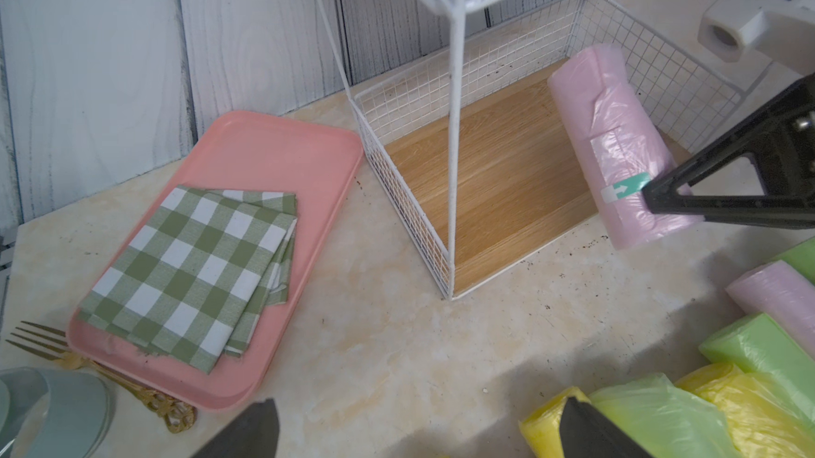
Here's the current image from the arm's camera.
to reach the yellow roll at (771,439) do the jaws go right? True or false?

True

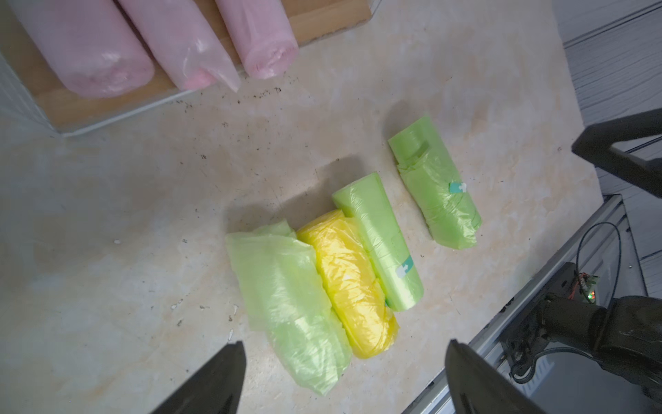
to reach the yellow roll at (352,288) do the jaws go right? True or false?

True

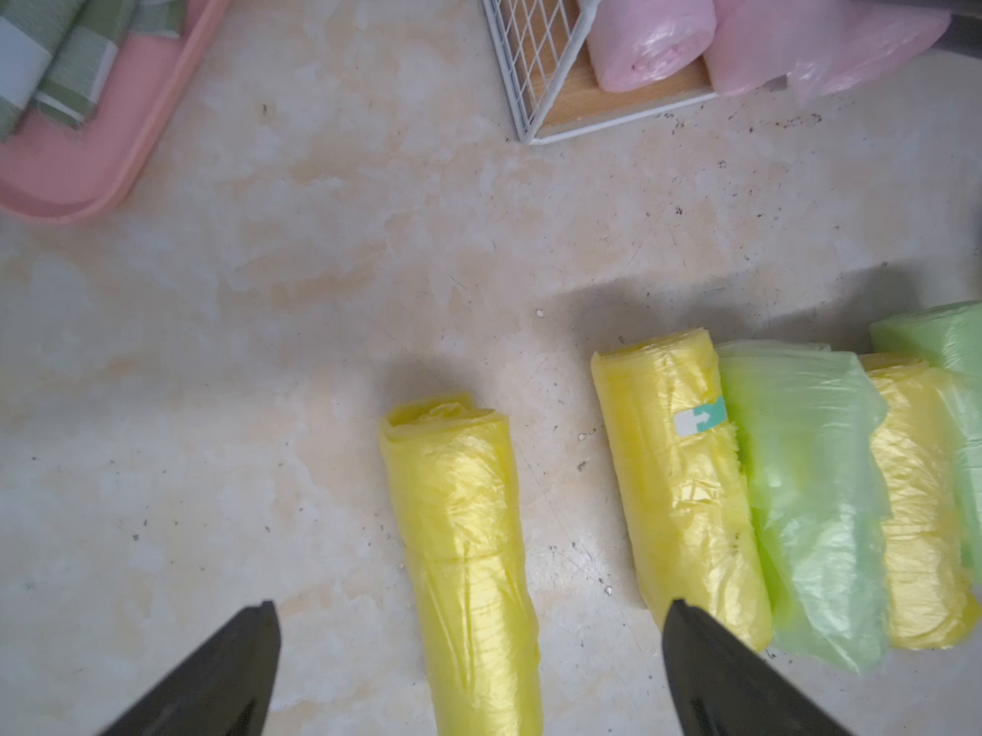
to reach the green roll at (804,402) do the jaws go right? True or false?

True

